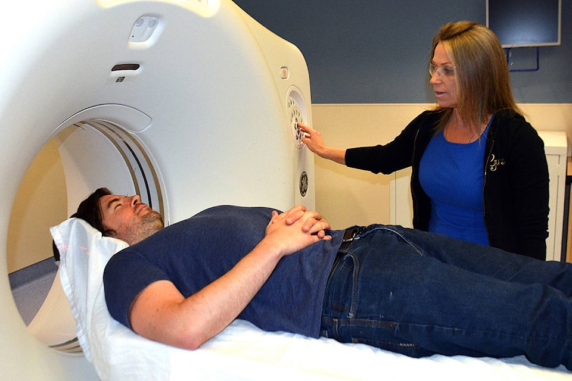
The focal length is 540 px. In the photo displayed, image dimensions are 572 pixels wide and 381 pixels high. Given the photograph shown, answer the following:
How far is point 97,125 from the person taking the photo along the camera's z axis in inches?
65.9

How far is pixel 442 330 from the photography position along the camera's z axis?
1049 mm

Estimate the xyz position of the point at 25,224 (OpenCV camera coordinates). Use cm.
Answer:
(-127, 16, 262)

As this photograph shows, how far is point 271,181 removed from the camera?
5.87ft

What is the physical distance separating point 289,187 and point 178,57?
61cm

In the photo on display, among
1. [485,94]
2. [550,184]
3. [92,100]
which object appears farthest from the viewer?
[550,184]

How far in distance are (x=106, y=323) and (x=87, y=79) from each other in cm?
55

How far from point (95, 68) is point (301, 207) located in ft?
1.93

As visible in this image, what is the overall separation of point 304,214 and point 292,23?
2.29 metres

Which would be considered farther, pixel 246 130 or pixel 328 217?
pixel 328 217

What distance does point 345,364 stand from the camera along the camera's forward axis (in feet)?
3.50

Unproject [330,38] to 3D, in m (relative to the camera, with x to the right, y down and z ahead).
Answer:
(0.27, -0.92, 3.25)

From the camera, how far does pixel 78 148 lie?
1812mm

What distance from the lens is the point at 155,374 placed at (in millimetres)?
1144

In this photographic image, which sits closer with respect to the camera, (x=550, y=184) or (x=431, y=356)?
(x=431, y=356)

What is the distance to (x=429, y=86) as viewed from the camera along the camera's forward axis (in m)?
3.04

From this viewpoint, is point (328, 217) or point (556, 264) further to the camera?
point (328, 217)

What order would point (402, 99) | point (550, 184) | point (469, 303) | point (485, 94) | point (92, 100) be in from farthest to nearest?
1. point (402, 99)
2. point (550, 184)
3. point (485, 94)
4. point (92, 100)
5. point (469, 303)

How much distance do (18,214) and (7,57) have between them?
6.55 ft

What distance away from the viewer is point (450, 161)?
1.64 meters

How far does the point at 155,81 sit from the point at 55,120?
1.15ft

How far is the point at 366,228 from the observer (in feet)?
4.46

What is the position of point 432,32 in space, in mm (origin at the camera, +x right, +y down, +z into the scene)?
(824, -888, 3012)
